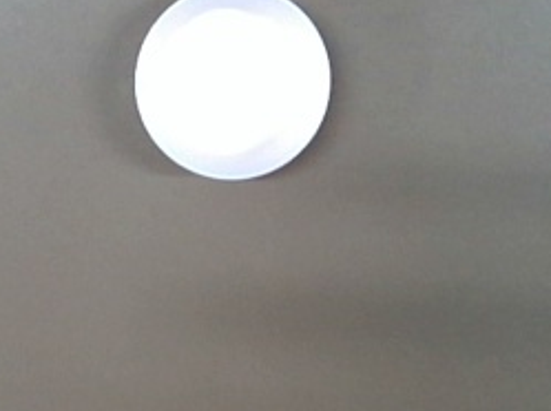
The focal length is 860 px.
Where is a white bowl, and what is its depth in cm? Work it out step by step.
Location: (231, 85)
Endpoints: (136, 81), (330, 81)
Size in pixels = 330 − 136 = 194 px
Real size ≈ 12.4 cm
Depth = focal length × real size / size in pixels = 860 × 12.4 / 194 = 55.0 cm
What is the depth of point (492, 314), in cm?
58.9
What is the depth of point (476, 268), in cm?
58.4
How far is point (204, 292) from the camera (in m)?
0.59
